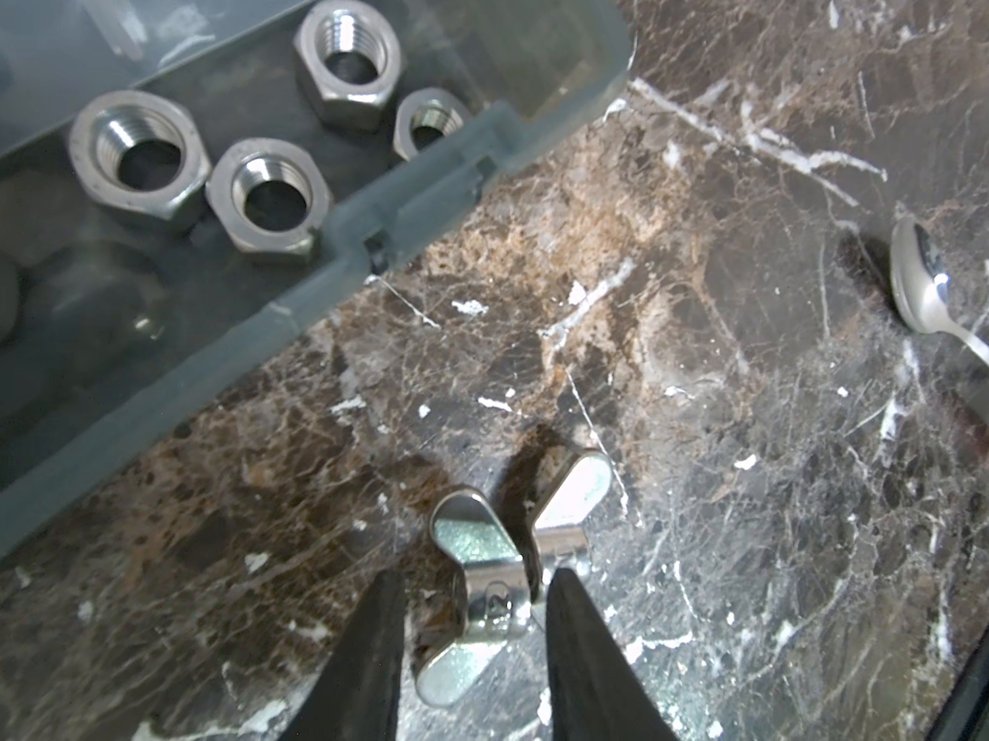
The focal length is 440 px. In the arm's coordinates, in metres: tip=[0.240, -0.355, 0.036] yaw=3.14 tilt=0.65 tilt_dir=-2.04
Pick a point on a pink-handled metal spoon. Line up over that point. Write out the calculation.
Pink-handled metal spoon: at (922, 283)
Spot straight below the gripper: (450, 574)
Error right in the image ≈ 0.193 m
Error up in the image ≈ 0.081 m
Image right, in the arm's axes = (cos(yaw), sin(yaw)) = (cos(3.14), sin(3.14)) = (-1.000, 0.002)
Image up, in the arm's axes = (-sin(yaw), cos(yaw)) = (-0.002, -1.000)
Move = error right × image right + error up × image up = 0.193 × (-1.000, 0.002) + 0.081 × (-0.002, -1.000) = (-0.193, -0.081) m
Goal = tip + move = (0.240, -0.355) + (-0.193, -0.081) = (0.047, -0.436) m
Length of the move = √((-0.193)² + (-0.081)²) = 0.209 m
Lined up before the move (within 0.02 m)? 0.209 ≥ 0.02, so no
